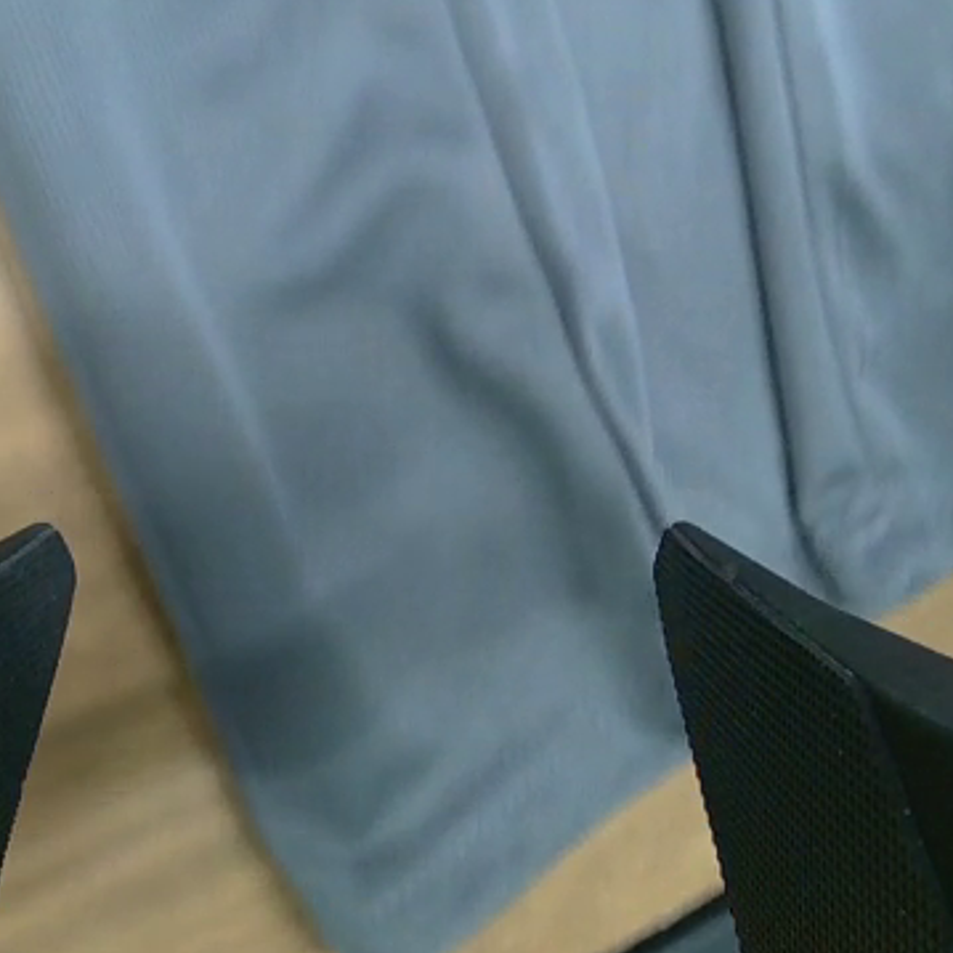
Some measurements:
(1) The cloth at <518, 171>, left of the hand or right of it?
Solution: right
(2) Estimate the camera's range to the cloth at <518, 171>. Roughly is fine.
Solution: ~20 centimeters
